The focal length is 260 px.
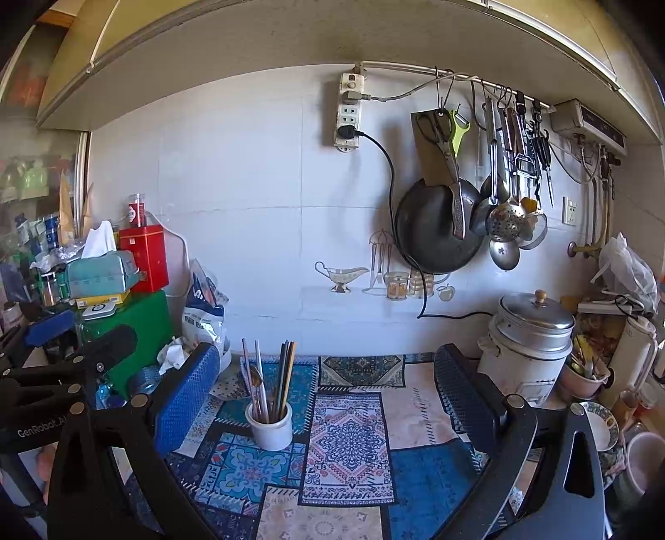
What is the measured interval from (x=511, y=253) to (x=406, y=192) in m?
0.31

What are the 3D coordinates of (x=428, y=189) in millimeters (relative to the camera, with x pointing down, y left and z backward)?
(-180, -220, -494)

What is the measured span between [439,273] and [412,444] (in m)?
0.40

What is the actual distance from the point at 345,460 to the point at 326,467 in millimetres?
41

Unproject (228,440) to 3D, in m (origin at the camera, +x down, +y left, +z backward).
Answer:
(0.364, 0.211, -0.447)

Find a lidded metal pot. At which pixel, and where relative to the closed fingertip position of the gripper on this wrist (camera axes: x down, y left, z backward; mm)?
[528, 345], offset (118, -443, -285)

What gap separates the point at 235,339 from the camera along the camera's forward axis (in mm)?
723

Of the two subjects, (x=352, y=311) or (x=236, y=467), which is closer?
(x=236, y=467)

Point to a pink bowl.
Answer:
[582,381]

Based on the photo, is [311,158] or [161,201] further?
[161,201]

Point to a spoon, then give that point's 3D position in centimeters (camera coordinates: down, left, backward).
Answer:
(254, 376), at (21.0, 14.4, -48.5)

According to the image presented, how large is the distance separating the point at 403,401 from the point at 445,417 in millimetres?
121

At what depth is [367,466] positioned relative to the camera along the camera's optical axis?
1.313 feet

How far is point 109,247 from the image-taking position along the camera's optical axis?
1.648 ft

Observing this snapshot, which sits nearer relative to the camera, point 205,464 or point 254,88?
point 205,464

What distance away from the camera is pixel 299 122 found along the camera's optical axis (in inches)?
21.51

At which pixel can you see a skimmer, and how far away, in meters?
(507, 220), 0.476 meters

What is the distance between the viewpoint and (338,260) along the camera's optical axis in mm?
633

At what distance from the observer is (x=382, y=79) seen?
48.9cm

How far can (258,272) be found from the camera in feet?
2.17

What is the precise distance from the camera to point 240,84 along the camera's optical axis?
0.52m
